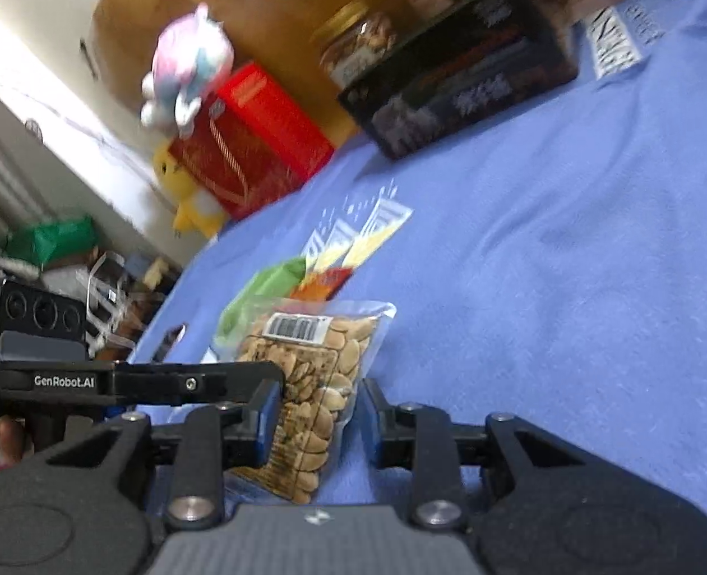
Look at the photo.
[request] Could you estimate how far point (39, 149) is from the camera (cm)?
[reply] I'd estimate 75.0 cm.
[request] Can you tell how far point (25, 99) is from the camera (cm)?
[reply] Point (25, 99) sits about 68.4 cm away.
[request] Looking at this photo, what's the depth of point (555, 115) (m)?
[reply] I'd estimate 0.213 m.
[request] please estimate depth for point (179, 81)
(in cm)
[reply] Estimated at 47.4 cm.
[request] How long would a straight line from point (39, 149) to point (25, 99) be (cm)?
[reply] My estimate is 13.7 cm.
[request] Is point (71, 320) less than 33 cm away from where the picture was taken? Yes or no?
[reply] Yes
